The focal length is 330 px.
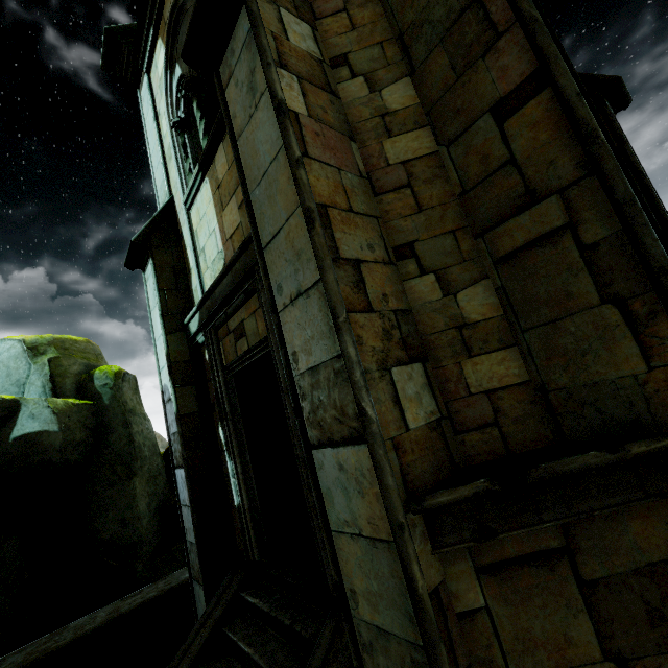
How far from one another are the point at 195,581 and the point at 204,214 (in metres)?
5.59

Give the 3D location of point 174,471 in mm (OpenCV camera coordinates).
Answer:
(-2619, 2259, 5496)

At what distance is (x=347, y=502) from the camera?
86.5 inches

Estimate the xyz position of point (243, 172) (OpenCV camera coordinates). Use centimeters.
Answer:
(-81, -144, 299)

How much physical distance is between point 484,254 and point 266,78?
215cm

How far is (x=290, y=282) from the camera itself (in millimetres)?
2537

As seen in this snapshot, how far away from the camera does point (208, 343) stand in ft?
16.7

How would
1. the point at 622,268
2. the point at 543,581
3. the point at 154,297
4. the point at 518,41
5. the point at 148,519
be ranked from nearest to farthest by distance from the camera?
the point at 543,581 < the point at 622,268 < the point at 518,41 < the point at 154,297 < the point at 148,519

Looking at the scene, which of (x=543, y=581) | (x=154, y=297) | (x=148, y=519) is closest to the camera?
(x=543, y=581)

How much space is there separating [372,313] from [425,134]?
70.3 inches

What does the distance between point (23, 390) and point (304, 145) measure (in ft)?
31.5

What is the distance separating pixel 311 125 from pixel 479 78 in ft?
4.39

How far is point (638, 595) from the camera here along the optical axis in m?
1.82

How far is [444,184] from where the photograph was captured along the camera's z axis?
281 centimetres

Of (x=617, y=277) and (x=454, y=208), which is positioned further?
(x=454, y=208)

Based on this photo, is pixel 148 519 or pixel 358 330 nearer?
pixel 358 330

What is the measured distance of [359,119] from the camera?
302 cm

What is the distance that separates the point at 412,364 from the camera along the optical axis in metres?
2.42

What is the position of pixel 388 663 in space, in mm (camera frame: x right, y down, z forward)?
(328, 1971, 1999)

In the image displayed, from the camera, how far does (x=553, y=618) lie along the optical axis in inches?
72.6

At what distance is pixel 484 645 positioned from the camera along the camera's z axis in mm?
1856

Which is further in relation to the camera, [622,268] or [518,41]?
[518,41]

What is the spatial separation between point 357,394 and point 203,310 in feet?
12.2
